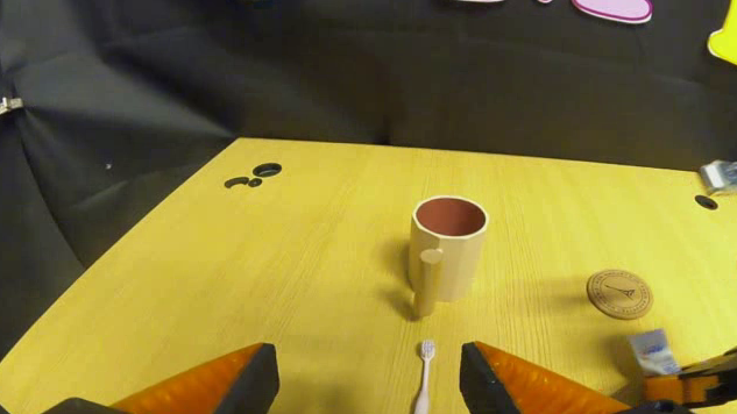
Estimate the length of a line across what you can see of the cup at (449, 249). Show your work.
Real size ~ 7.0 cm
Endpoints: (409, 239), (478, 256)
Apparent size = sqrt((478 - 409)**2 + (256 - 239)**2) = 71 px
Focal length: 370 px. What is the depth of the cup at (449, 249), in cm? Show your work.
Depth = focal length * real size / apparent size = 370 * 7.0 / 71 = 36.5 cm
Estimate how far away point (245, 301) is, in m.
0.370
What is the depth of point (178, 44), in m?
0.561
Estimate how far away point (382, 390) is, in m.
0.277
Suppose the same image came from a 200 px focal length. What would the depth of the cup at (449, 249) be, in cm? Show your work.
Depth = focal length * real size / apparent size = 200 * 7.0 / 71 = 19.7 cm
